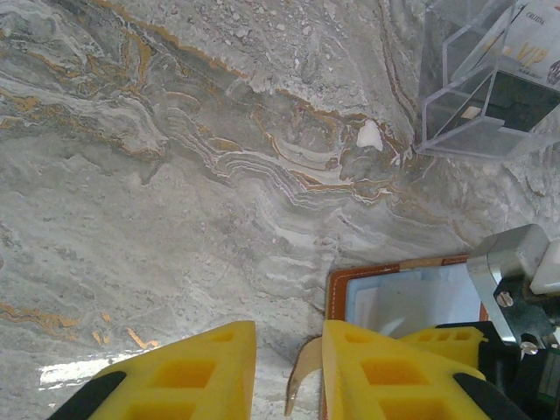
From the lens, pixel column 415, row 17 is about 22.1 centimeters away.
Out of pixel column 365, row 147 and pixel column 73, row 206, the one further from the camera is pixel column 365, row 147.
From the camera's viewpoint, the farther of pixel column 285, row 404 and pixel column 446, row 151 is pixel column 446, row 151.
